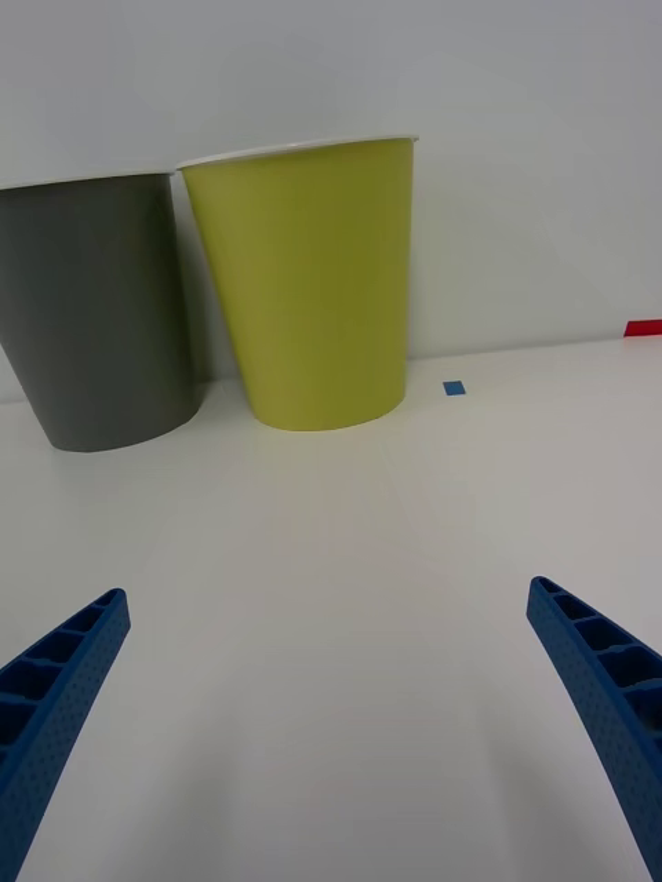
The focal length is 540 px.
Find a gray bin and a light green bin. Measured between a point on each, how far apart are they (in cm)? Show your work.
Gray bin: at (97, 317), depth ≈ 45.0 cm
Light green bin: at (309, 284), depth ≈ 42.5 cm
Offset across the image ≈ 18.0 cm
Depth offset = 45.0 - 42.5 = 2.5 cm
Straight-line distance = √(offset across the image² + depth offset²) = √(18.0² + 2.5²) = 18.2 cm
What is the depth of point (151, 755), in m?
0.22
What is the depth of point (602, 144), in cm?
54.4
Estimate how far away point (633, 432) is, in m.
0.42
